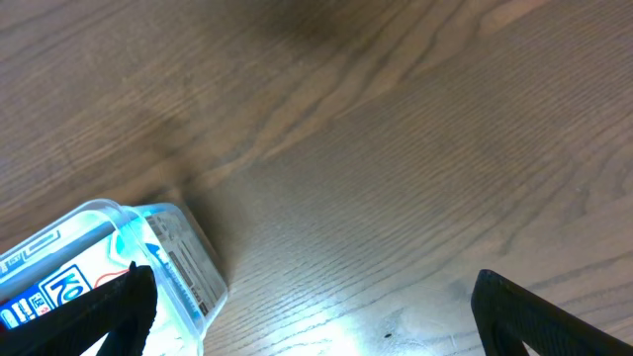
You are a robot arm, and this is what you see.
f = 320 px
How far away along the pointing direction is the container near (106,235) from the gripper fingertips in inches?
6.4 in
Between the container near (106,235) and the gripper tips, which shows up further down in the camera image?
the gripper tips
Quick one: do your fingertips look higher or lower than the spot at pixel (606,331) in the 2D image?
higher
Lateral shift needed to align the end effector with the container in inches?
left by 7.3 in
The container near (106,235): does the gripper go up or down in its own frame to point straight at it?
down
